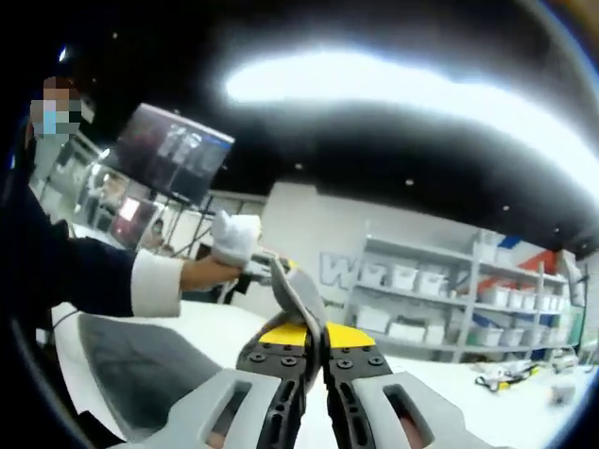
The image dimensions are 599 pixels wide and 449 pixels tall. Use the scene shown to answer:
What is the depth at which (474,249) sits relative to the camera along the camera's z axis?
1747 millimetres

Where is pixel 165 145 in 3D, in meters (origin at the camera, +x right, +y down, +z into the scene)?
(-0.594, -0.351, 0.690)

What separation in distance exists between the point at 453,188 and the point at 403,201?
2.954ft

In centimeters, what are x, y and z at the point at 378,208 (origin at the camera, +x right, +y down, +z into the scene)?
(127.9, -26.1, 308.1)

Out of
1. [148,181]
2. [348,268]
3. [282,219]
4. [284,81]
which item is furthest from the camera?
[282,219]

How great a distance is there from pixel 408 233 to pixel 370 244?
815 millimetres

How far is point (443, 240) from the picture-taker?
2.56 metres

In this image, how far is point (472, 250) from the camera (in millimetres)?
1969

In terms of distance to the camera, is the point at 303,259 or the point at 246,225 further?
the point at 303,259

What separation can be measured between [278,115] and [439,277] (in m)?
2.86

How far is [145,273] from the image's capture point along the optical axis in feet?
0.75

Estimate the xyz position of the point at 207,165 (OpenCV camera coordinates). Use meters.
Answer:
(-0.391, -0.250, 0.759)

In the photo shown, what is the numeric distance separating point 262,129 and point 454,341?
4221mm

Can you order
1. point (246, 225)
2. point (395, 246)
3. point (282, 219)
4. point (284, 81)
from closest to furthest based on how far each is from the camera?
point (246, 225), point (284, 81), point (395, 246), point (282, 219)

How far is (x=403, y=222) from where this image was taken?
2.89 metres

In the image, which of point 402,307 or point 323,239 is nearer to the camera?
point 402,307

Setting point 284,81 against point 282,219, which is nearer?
point 284,81

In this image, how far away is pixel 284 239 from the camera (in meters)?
3.18

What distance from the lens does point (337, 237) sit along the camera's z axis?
304.6 cm

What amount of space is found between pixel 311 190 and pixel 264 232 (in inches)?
42.43

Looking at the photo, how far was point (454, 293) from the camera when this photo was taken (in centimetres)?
187.8

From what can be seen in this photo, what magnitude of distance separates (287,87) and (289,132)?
1088 mm

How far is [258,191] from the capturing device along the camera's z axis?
426.2 cm
